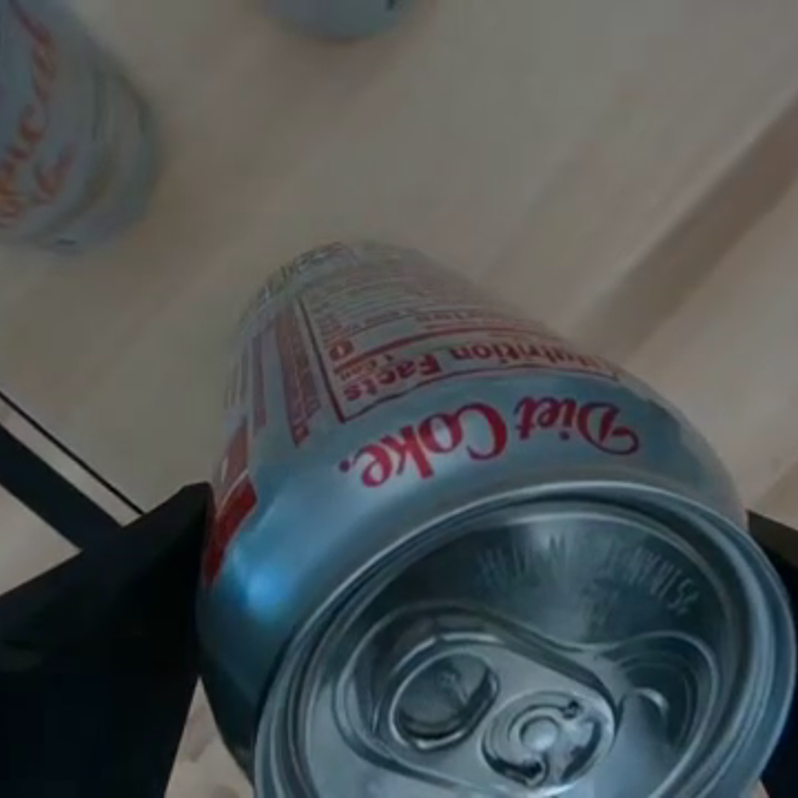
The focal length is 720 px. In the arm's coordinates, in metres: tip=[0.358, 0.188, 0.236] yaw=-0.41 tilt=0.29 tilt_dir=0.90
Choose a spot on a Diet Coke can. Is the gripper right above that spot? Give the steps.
Diet Coke can: at (477, 544)
Going straight down, the gripper lands at: (470, 531)
Offset right in the image ~ -0.006 m
Offset up in the image ~ 0.009 m
Image right, in the arm's axes = (cos(yaw), sin(yaw)) = (cos(-0.41), sin(-0.41)) = (0.917, -0.399)
Image up, in the arm's axes = (-sin(yaw), cos(yaw)) = (0.399, 0.917)
Move = offset right * image right + offset up * image up = -0.006 * (0.917, -0.399) + 0.009 * (0.399, 0.917) = (-0.002, 0.011) m
Target = tip + move = (0.358, 0.188) + (-0.002, 0.011) = (0.356, 0.199) m
Distance to move = sqrt((-0.002)**2 + 0.011**2) = 0.011 m
Lined up (within 0.02 m)? 0.011 < 0.02, so yes
